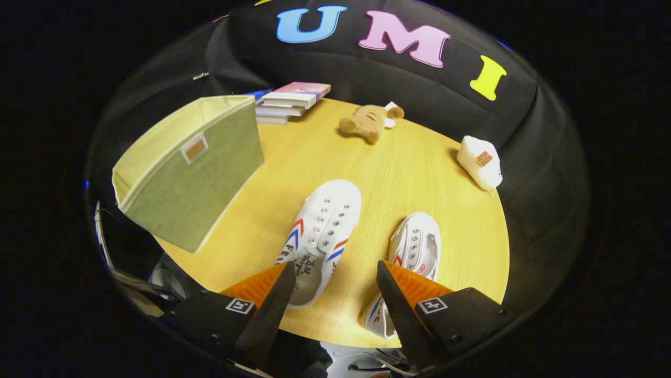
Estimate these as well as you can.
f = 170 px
(1) Which would the camera see as farther away: the white packet @ (479, 161) or pixel (285, 214)?
Solution: the white packet @ (479, 161)
(2) Which would the camera see as farther away: pixel (326, 166) or pixel (292, 201)?
Solution: pixel (326, 166)
(3) Which would the camera see as farther away: the brown plush toy @ (369, 122) or pixel (212, 197)?
Solution: the brown plush toy @ (369, 122)
(4) Which would the camera see as farther away: pixel (205, 242) or pixel (482, 166)?
Solution: pixel (482, 166)
